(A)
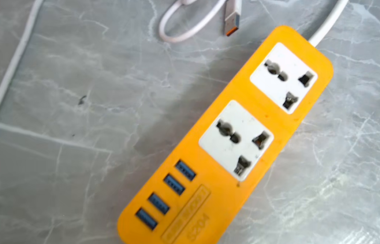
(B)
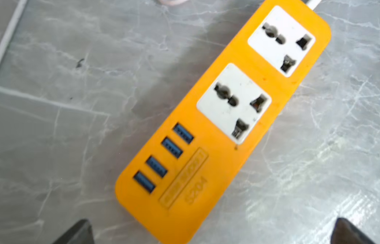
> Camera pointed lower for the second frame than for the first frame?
Yes
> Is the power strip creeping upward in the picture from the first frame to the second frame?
Yes
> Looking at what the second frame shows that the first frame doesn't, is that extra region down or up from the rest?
Down
